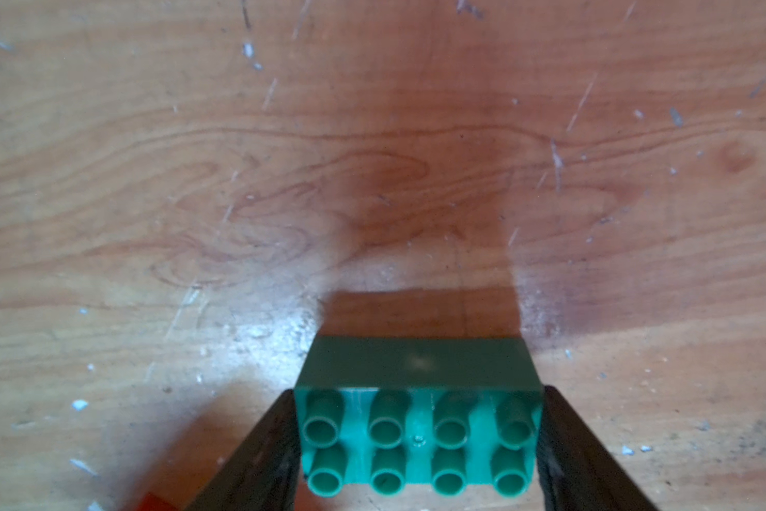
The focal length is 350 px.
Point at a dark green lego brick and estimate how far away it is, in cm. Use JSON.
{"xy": [412, 411], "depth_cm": 8.7}
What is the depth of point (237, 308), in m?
0.105
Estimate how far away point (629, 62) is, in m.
0.087
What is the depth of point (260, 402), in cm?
11.5
